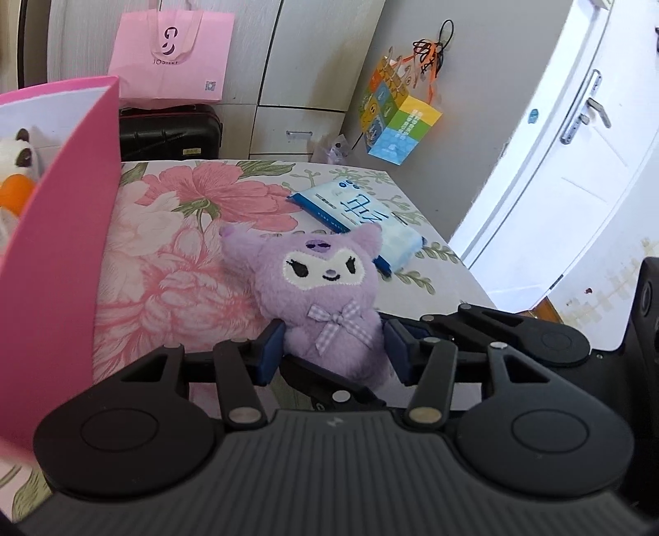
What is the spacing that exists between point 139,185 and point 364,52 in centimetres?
94.1

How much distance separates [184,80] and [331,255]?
2.313 feet

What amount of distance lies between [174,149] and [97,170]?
564 mm

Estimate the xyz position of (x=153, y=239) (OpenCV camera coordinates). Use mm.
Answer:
(-145, -12, 220)

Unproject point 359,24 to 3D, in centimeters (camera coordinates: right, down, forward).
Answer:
(9.0, -75.5, 80.2)

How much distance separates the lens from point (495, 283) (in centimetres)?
95.2

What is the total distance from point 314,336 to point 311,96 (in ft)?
3.263

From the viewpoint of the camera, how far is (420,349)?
0.107 metres

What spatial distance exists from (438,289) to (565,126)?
595mm

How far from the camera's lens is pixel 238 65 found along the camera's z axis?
2.497ft

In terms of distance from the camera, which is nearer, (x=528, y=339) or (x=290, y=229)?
(x=528, y=339)

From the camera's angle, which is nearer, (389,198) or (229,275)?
(229,275)

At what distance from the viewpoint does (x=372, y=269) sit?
177mm

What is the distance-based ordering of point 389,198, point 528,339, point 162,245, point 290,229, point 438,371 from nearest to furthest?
point 438,371, point 528,339, point 162,245, point 290,229, point 389,198

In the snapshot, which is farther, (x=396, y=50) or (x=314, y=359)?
(x=396, y=50)

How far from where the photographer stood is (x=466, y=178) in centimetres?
63.8

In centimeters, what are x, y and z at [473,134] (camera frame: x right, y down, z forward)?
(31.6, -26.9, 60.2)

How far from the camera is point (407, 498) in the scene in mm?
37

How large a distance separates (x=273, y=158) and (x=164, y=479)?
1.125 m

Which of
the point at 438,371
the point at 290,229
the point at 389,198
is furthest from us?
the point at 389,198

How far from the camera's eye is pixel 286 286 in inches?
6.07

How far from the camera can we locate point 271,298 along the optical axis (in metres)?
0.152

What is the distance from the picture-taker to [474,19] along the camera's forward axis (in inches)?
20.72
